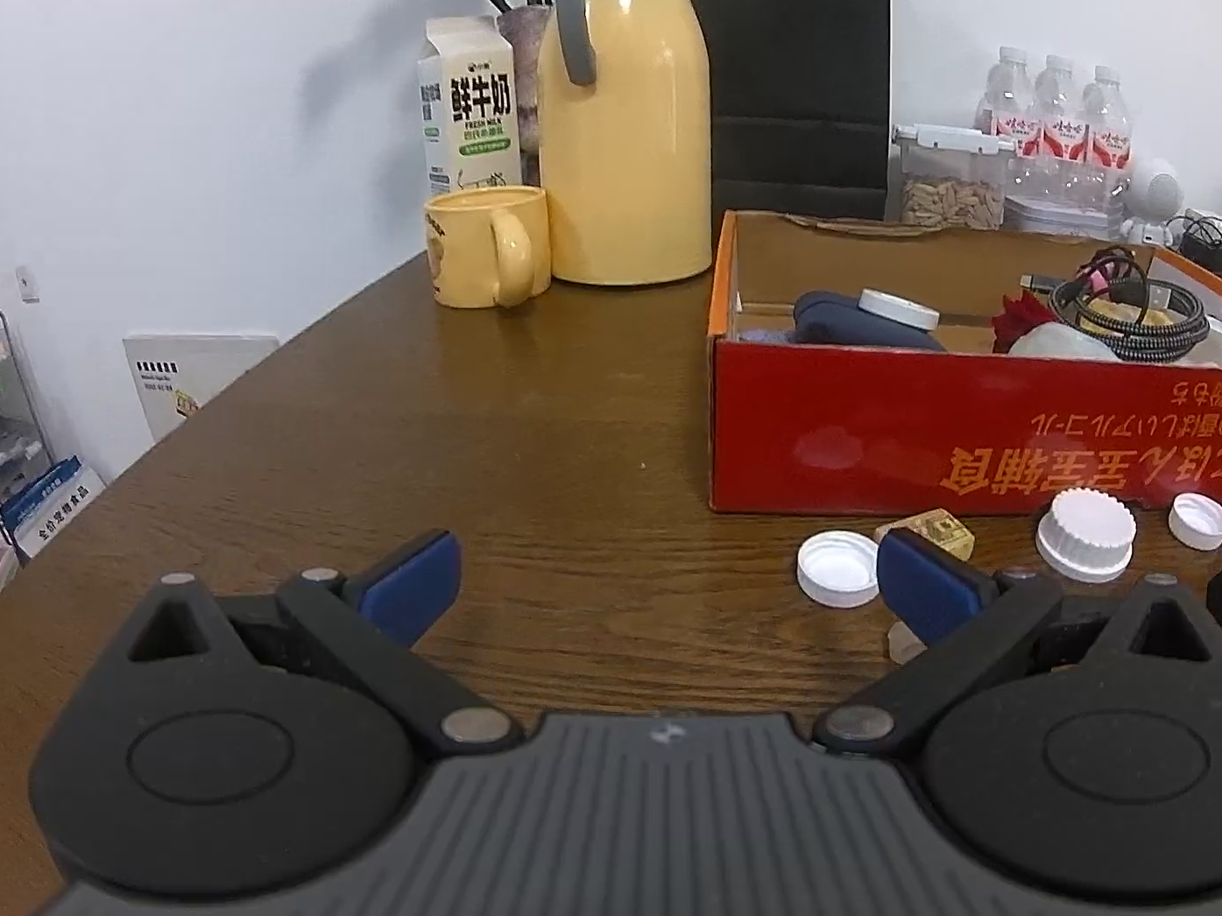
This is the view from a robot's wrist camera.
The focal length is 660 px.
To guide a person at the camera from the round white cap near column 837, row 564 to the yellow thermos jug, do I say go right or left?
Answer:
left
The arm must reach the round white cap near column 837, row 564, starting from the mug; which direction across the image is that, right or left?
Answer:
right
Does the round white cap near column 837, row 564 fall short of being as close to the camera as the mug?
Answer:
no
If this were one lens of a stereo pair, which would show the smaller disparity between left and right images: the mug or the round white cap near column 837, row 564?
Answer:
the mug
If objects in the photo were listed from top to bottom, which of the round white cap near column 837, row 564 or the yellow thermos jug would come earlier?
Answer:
the yellow thermos jug
